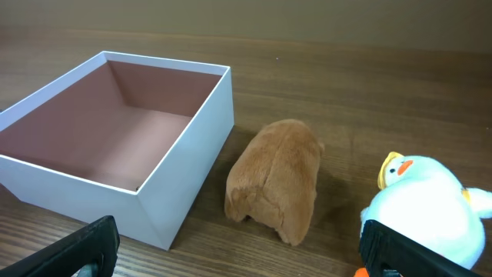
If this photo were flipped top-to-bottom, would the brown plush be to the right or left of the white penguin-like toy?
left
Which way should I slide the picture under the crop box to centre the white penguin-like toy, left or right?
left
